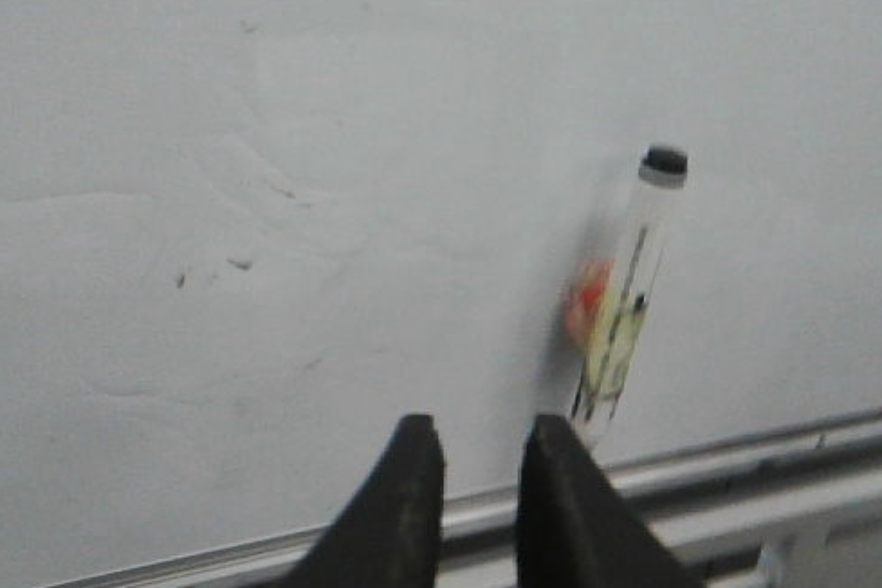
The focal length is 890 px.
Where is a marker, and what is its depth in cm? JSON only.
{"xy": [624, 298], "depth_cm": 28.7}
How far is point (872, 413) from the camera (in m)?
0.41
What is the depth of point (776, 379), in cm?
37.3
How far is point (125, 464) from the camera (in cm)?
28.3
